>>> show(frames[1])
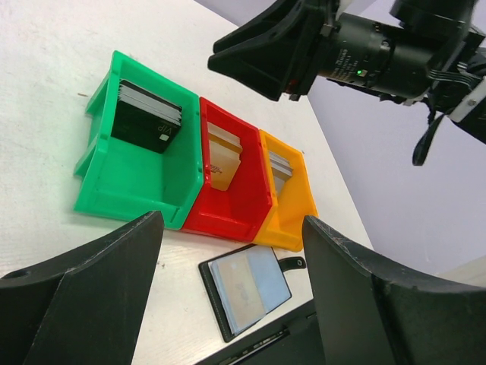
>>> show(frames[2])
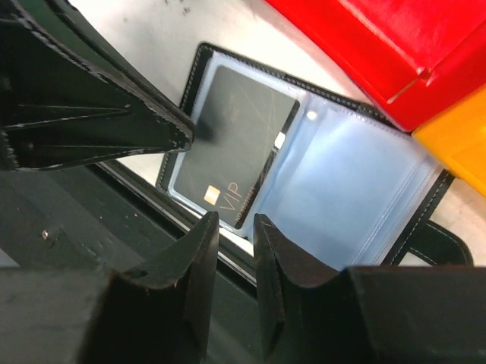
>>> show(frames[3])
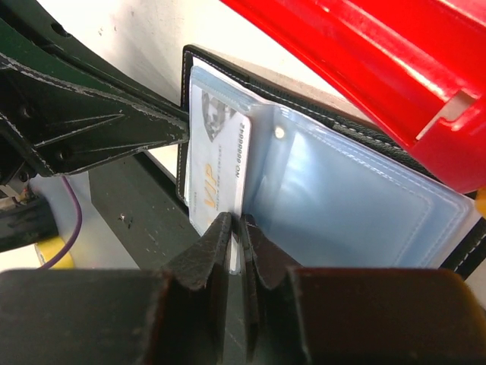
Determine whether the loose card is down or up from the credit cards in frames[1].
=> Down.
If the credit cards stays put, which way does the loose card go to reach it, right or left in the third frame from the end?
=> Left.
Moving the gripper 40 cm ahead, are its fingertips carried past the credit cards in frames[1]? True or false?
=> True.
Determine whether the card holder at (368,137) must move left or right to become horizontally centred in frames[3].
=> Left.
